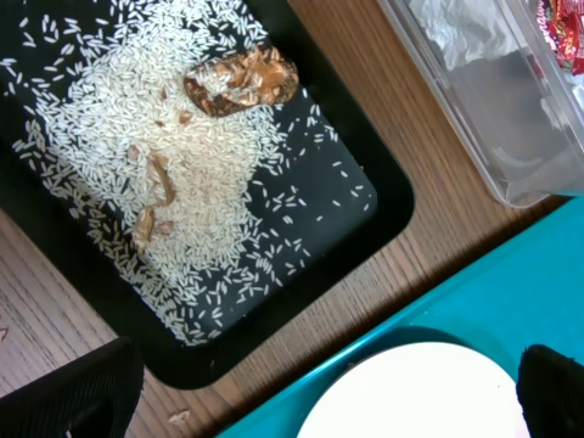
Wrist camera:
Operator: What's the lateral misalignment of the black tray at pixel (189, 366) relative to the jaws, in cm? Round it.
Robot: 9 cm to the left
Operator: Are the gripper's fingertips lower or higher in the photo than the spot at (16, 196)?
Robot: lower
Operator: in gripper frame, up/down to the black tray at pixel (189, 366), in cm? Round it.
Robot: 11 cm down
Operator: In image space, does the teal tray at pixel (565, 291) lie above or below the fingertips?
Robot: above
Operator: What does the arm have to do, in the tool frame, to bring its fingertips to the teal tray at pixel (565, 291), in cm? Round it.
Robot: 19 cm to the right; 12 cm down; 19 cm forward
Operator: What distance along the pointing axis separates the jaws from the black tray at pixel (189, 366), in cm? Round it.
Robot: roughly 11 cm
